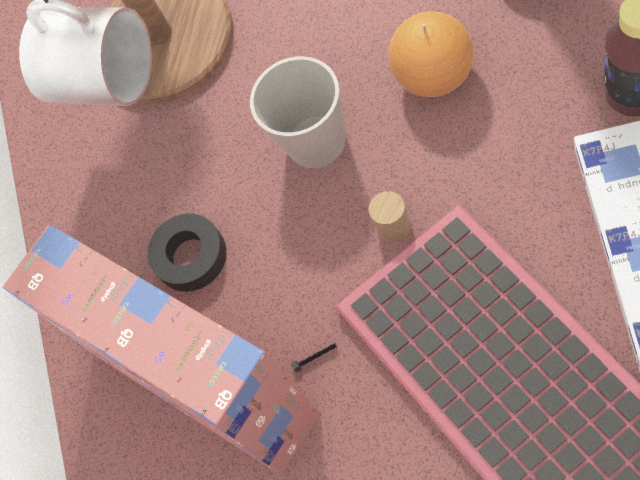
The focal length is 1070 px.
Input: Estimate the distance from the camera to the cup seen at <298, 108>.
A) 0.404 m B) 1.394 m C) 0.923 m D) 0.611 m
Output: C
Input: Which has the larger depth value, the spot at pixel <468, 365> or the spot at pixel <138, 164>?
A) the spot at pixel <138, 164> B) the spot at pixel <468, 365>
Output: A
Input: Less than 1.9 m from the camera: is that where the cylinder seen at <390, 216> is?
A) Yes B) No
Output: A
Input: which one closer to camera, the bolt seen at <314, 356> or the spot at pixel <74, 115>?
A) the bolt seen at <314, 356> B) the spot at pixel <74, 115>
Output: A
